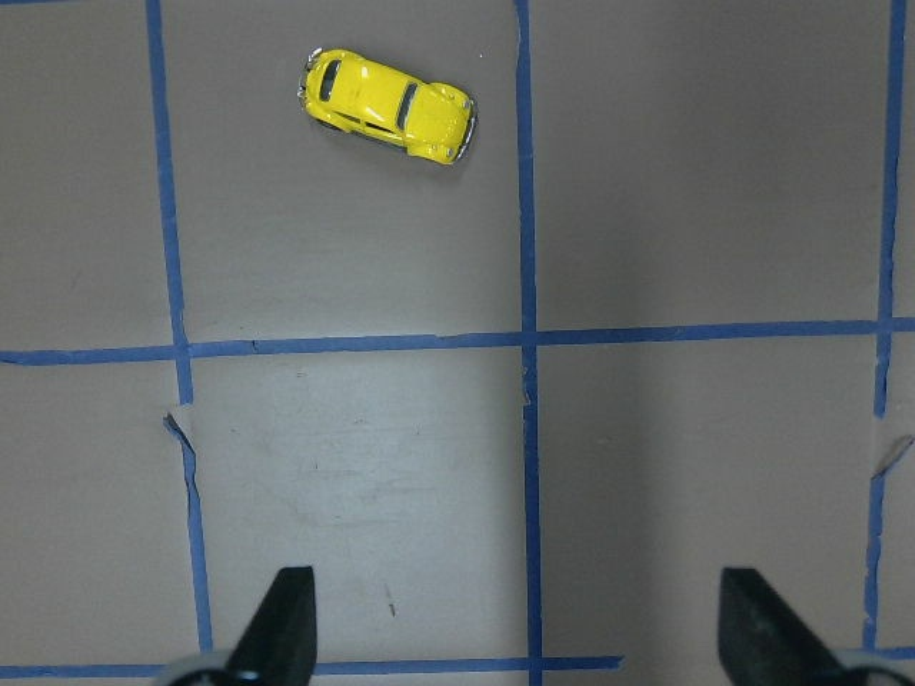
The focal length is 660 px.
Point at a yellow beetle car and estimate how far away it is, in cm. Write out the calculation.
Position in the image: (388, 107)
Edge pixels: (303, 77), (471, 134)
Size in pixels = sqrt((471 - 303)^2 + (134 - 77)^2) = 177 px
True size: about 11.4 cm
Depth = focal length * true size / size in pixels = 660 * 11.4 / 177 = 42.5 cm
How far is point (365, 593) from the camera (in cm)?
48.3
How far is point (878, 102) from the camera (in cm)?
43.5
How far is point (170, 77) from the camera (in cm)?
44.2
